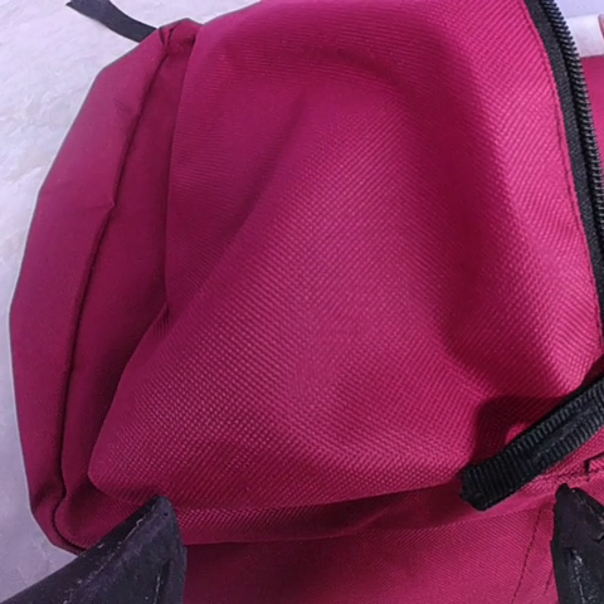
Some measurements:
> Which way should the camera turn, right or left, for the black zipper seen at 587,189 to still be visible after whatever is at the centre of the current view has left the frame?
right
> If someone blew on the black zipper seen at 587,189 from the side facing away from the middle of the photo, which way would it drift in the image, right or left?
left
